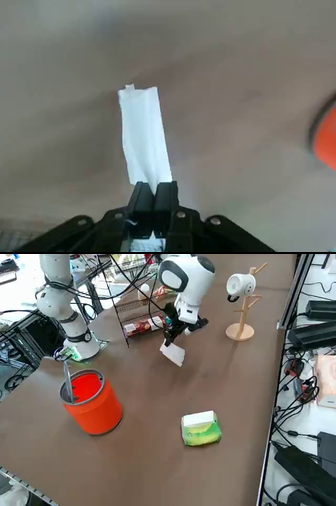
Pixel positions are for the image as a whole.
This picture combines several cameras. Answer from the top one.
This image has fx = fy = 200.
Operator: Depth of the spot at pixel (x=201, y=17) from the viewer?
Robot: Approximately 24.0 cm.
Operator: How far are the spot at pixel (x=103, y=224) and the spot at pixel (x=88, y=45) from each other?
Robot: Approximately 20.3 cm.
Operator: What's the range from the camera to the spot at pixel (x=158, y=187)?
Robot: Approximately 13.5 cm.
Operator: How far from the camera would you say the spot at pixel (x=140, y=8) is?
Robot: Approximately 22.1 cm.
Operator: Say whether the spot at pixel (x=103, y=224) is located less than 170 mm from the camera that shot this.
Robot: Yes.
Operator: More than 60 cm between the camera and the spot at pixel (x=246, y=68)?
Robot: No.
